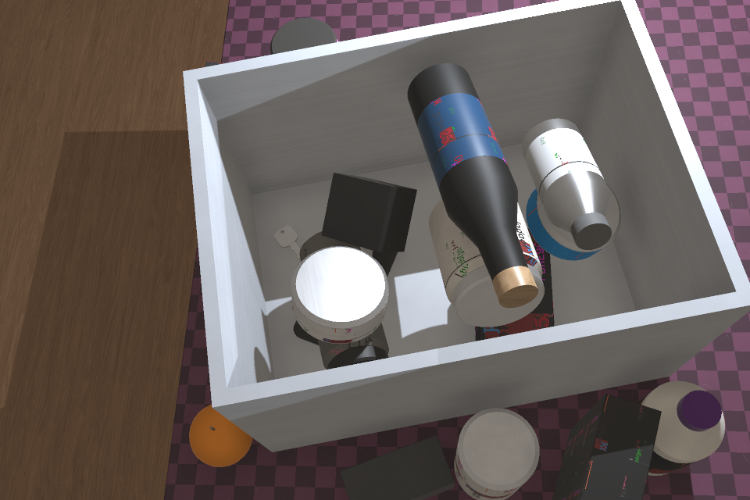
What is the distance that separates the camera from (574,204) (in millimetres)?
612

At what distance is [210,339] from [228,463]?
20.0 centimetres

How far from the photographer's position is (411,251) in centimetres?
81.0

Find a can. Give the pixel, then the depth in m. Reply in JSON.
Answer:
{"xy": [495, 454], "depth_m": 0.605}

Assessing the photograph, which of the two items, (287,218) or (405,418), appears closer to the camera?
(405,418)

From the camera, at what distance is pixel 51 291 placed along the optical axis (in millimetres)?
1590

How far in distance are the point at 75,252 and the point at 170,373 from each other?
1.184 feet

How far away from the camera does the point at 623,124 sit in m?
0.70

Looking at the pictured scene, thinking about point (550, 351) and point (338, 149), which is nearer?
point (550, 351)

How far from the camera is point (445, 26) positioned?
0.66 meters

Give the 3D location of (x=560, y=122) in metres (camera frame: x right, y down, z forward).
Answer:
(0.167, -0.115, 0.673)

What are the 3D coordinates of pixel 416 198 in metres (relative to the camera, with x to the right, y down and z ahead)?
(0.047, -0.058, 0.835)

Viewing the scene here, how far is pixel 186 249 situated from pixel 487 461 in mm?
1131

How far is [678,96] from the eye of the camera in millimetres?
866

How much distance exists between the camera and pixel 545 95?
0.77m

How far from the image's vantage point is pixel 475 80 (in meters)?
0.73

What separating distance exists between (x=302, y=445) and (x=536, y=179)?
0.34 meters

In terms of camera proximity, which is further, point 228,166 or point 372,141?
point 372,141
